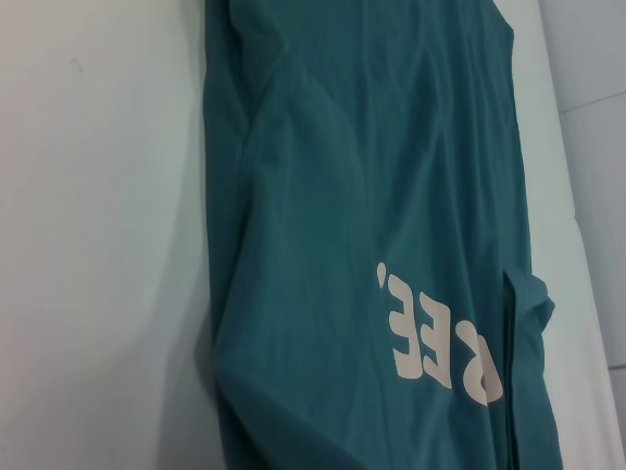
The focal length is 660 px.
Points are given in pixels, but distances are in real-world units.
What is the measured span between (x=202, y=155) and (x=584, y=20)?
94.0cm

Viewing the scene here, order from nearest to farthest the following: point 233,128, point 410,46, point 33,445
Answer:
point 33,445
point 233,128
point 410,46

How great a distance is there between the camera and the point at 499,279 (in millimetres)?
457

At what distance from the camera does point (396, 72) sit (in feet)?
1.413

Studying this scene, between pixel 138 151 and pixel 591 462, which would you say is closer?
pixel 138 151

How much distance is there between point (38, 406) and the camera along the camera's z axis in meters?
0.168

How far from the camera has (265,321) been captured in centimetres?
23.3

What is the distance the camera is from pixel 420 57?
476 mm

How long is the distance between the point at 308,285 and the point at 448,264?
0.552ft

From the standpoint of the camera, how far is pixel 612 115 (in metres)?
0.964

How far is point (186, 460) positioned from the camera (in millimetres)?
206

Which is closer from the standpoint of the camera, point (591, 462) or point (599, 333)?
point (591, 462)

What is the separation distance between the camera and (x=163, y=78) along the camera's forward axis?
0.786 feet

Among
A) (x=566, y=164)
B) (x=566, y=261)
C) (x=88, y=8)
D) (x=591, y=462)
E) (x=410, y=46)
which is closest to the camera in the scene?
(x=88, y=8)

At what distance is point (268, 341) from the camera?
23.2cm

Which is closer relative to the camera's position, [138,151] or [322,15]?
[138,151]

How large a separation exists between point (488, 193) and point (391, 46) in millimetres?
141

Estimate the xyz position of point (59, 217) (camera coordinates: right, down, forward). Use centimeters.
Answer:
(-7.2, -0.5, 18.7)

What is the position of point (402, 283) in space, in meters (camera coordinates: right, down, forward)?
(0.050, 0.027, 0.369)

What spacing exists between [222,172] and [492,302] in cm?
25.1

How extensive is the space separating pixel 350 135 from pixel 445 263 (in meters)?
0.114

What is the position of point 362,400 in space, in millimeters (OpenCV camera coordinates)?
(22, 73, 290)

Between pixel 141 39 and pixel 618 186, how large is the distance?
0.848 m
